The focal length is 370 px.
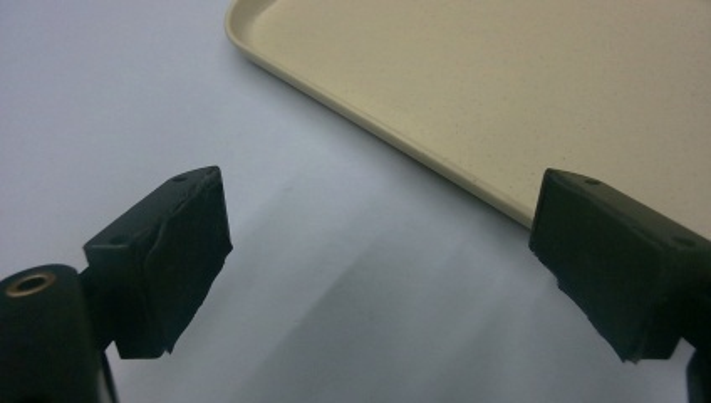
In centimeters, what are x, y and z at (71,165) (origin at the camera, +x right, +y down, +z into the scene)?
(-14.3, -1.8, 18.1)

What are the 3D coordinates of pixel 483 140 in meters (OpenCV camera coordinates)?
(0.051, -0.024, 0.144)

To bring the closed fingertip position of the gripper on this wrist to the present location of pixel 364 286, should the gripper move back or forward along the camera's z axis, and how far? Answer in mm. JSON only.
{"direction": "forward", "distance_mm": 23}

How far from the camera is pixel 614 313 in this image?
0.072m

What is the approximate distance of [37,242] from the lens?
163 millimetres

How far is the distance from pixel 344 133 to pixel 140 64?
0.136 meters

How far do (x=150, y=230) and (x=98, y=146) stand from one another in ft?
0.500

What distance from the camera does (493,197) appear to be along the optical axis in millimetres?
128

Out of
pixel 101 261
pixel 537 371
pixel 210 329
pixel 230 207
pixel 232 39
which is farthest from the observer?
pixel 232 39

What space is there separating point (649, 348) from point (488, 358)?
5.4 cm

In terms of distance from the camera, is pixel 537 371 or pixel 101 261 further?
pixel 537 371

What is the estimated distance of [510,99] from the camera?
0.150 meters

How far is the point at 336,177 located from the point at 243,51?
0.086 m

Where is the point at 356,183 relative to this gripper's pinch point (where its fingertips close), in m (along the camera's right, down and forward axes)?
(-0.004, -0.003, 0.043)

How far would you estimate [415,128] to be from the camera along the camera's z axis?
15.2 centimetres

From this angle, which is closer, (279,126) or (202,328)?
(202,328)

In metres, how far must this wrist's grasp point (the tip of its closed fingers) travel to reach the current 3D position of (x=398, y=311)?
0.047

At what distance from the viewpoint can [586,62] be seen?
5.97 inches

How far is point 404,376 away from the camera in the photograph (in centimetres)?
11.6

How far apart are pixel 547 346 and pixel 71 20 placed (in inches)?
12.64

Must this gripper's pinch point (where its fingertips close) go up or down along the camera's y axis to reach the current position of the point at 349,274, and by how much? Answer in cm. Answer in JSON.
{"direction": "down", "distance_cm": 3.1}

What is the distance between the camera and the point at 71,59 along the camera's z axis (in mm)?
220

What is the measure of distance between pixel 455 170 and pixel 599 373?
7.7 centimetres

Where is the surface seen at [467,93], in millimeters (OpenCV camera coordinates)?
(47, -46, 155)

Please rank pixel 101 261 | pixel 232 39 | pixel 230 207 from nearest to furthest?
1. pixel 101 261
2. pixel 230 207
3. pixel 232 39

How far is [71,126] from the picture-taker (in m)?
0.194

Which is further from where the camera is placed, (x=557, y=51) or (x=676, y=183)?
(x=557, y=51)
